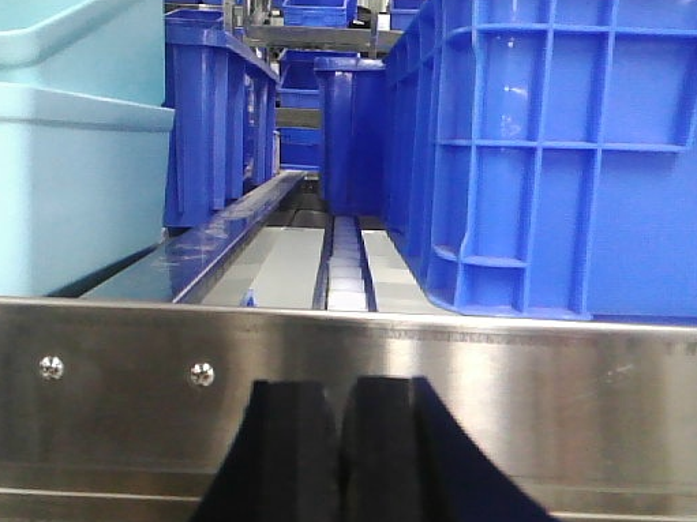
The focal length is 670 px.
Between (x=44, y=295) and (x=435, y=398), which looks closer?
(x=435, y=398)

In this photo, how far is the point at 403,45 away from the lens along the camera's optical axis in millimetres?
544

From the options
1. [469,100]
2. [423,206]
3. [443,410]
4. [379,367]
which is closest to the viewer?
[443,410]

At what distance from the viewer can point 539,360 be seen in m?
0.263

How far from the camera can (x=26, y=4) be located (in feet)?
1.638

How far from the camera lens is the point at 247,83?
2.391 feet

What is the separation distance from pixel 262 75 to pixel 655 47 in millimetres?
622

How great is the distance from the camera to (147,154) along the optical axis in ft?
1.502

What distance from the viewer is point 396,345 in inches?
9.95

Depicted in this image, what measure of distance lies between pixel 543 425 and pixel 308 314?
9.9cm

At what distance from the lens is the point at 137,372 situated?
256 millimetres

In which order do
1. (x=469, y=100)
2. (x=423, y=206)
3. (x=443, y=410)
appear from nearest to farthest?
1. (x=443, y=410)
2. (x=469, y=100)
3. (x=423, y=206)

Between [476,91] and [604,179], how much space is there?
69 mm

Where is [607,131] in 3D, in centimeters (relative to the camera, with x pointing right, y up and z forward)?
(11.5, 5.8, 30.1)

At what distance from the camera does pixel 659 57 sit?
293 mm

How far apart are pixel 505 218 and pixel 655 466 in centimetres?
11.8

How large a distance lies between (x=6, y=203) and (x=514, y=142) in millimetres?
220

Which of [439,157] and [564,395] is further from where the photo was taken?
[439,157]

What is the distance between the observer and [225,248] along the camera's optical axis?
45.3cm

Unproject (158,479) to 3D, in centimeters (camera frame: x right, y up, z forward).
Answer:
(-7.2, -8.3, 26.0)

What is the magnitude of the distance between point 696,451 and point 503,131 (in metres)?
0.150

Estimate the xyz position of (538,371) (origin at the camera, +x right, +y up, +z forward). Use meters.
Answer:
(0.073, -0.042, 0.263)
